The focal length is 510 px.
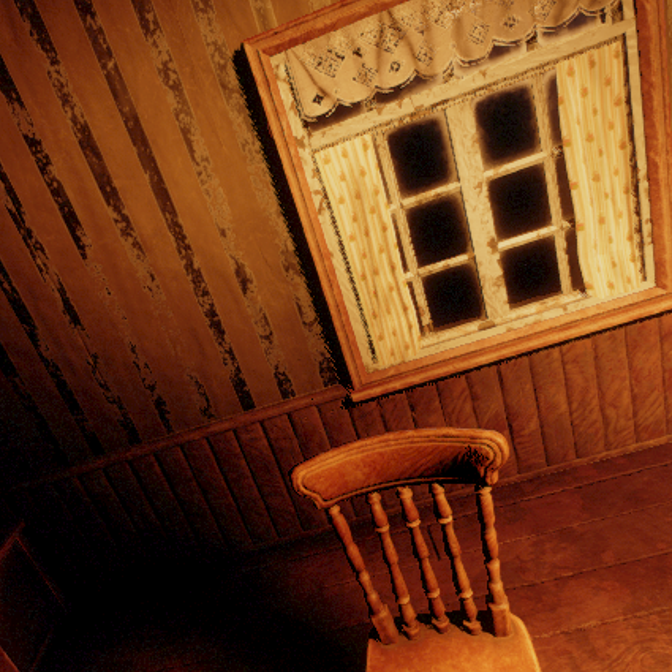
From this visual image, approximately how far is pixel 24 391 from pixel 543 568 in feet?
8.76

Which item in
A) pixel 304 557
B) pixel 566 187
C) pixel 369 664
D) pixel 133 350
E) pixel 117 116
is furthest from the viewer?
pixel 566 187

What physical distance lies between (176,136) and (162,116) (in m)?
0.10

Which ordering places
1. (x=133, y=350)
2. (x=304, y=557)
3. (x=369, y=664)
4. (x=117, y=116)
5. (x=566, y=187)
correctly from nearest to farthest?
(x=369, y=664) < (x=117, y=116) < (x=133, y=350) < (x=304, y=557) < (x=566, y=187)

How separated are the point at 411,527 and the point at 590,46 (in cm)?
203

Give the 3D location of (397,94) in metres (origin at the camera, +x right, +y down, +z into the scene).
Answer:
(2.35, -9.77, 21.28)

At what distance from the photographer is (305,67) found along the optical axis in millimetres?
2072

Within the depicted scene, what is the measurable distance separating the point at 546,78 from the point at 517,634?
4139cm

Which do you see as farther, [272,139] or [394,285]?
[394,285]

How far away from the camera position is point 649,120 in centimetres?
229

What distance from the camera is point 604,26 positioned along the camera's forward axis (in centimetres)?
222

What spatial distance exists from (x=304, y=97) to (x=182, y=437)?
5.75ft

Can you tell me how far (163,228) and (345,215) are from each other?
2.75 ft

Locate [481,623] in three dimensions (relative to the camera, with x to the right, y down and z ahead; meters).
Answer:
(0.45, 0.90, 1.63)

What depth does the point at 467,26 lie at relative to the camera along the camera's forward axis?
6.89ft

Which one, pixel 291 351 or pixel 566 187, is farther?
pixel 566 187

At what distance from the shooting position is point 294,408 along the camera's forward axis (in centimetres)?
262

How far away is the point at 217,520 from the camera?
111 inches

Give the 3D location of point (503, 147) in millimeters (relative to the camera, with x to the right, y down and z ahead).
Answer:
(6746, -7740, 22189)

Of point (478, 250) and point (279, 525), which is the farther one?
point (279, 525)

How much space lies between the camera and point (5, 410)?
2.51 meters

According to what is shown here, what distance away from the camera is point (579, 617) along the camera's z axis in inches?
83.4

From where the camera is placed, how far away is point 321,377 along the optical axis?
2.62 metres
